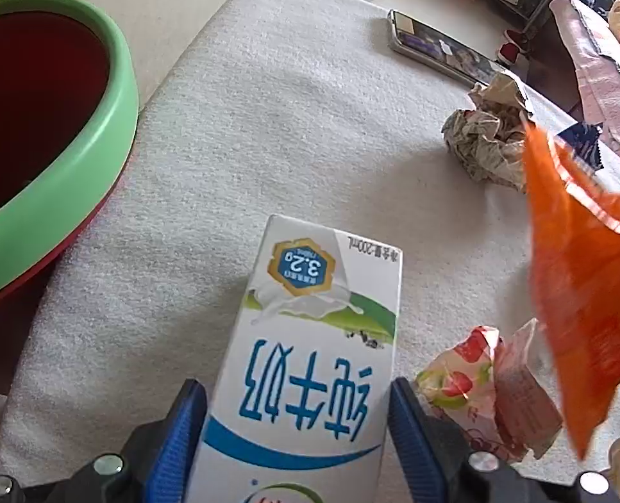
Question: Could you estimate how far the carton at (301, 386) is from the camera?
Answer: 0.107 m

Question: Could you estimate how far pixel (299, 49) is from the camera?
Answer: 0.263 m

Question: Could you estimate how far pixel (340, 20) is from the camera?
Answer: 0.306 m

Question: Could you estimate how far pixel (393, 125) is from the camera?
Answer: 0.251 m

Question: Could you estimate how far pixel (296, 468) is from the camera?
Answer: 0.094 m

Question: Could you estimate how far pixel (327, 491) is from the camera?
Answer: 0.092 m

